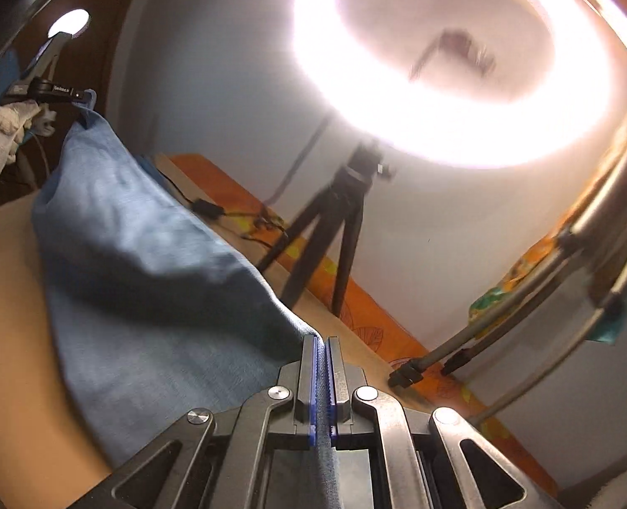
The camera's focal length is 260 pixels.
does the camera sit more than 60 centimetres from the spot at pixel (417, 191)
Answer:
no
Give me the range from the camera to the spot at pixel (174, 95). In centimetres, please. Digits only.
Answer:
55.6
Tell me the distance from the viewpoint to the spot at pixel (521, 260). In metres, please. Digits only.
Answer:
0.188
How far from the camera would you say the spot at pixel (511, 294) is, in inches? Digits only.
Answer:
7.2
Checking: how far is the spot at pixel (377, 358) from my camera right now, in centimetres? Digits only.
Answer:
29.1
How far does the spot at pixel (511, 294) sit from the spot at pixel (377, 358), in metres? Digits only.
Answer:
0.176
